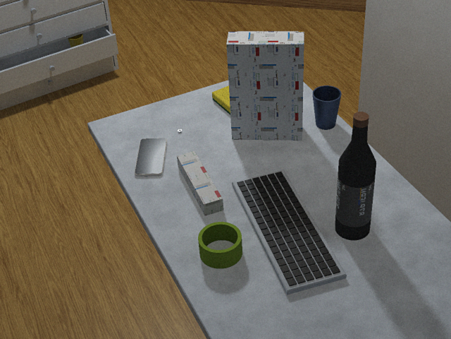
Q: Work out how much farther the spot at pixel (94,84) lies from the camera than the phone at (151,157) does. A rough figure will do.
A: 203 cm
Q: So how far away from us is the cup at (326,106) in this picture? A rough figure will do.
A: 186 cm
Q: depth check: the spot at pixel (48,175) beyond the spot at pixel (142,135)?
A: yes
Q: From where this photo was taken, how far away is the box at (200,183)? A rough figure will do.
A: 172 cm
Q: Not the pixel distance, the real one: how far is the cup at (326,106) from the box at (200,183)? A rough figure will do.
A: 39 cm
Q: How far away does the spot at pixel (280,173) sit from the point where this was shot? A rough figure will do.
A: 177 cm
